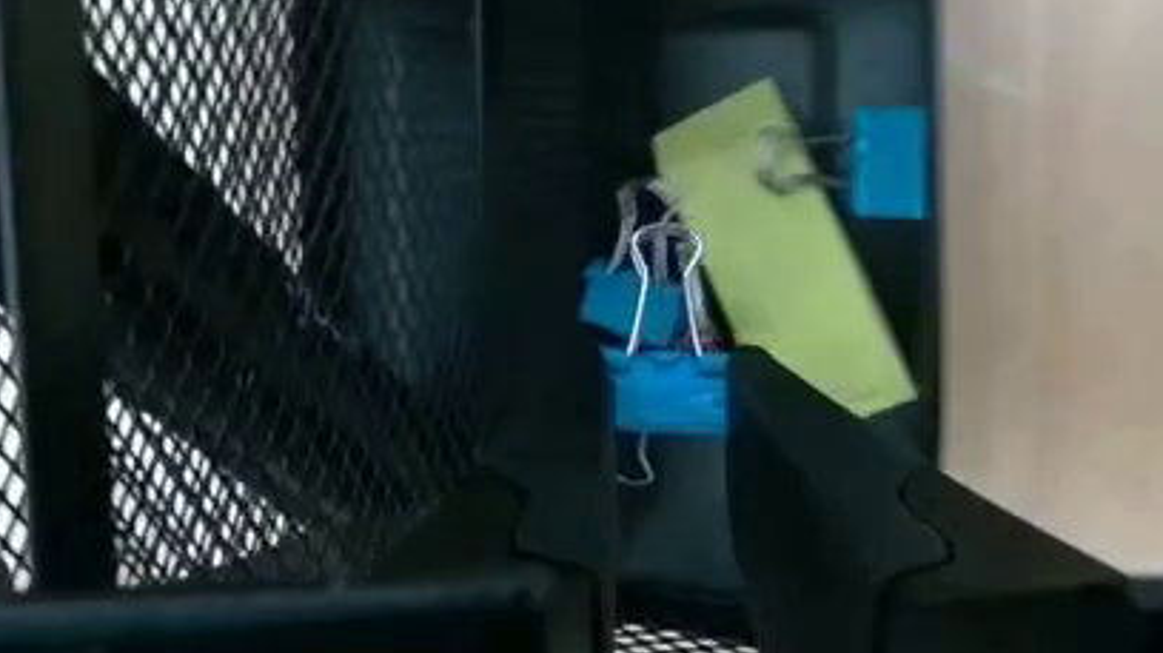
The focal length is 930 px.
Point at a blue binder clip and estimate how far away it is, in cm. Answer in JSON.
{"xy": [668, 380], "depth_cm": 13.7}
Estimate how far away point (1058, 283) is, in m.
0.127
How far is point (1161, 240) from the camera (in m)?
0.122
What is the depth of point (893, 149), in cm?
12.8
